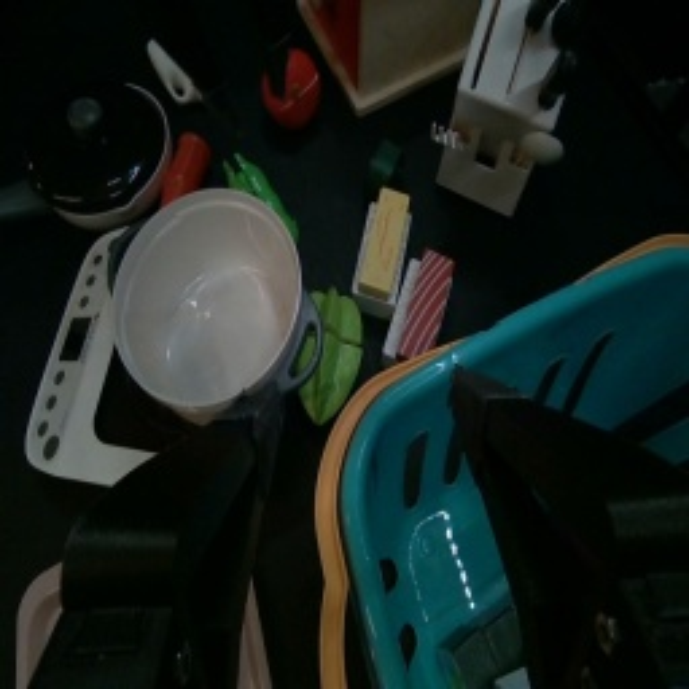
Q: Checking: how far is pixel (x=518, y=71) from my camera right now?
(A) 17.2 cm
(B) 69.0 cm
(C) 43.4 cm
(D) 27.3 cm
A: (D)
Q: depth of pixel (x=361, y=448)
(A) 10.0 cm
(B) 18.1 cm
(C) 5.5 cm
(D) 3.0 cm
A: (B)
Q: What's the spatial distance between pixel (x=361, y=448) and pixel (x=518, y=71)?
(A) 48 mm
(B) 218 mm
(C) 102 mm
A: (B)
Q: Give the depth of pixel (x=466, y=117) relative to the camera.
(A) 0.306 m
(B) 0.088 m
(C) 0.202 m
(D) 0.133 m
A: (A)
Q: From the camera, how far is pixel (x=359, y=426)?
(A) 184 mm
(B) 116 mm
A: (A)
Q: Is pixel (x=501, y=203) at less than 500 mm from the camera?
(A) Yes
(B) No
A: (A)
